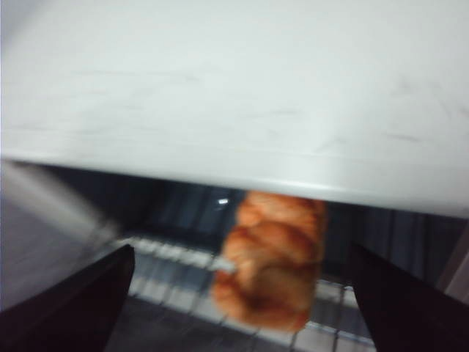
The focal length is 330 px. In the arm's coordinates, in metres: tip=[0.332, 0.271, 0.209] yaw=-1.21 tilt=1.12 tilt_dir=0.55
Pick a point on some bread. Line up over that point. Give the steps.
Bread: pixel (272, 257)
Going straight down, the gripper lands at: (286, 308)
Gap right in the image ≈ -0.002 m
Gap up in the image ≈ 0.023 m
Image right, in the arm's axes = (cos(yaw), sin(yaw)) = (cos(-1.21), sin(-1.21)) = (0.353, -0.936)
Image up, in the arm's axes = (-sin(yaw), cos(yaw)) = (0.936, 0.353)
Move = gap right * image right + gap up * image up = -0.002 * (0.353, -0.936) + 0.023 * (0.936, 0.353) = (0.021, 0.010) m
New position = tip + move = (0.332, 0.271) + (0.021, 0.010) = (0.353, 0.281) m
Distance to move = sqrt(0.021^2 + 0.010^2) = 0.023 m
Already lined up (within 0.02 m)? 0.023 >= 0.02, so no
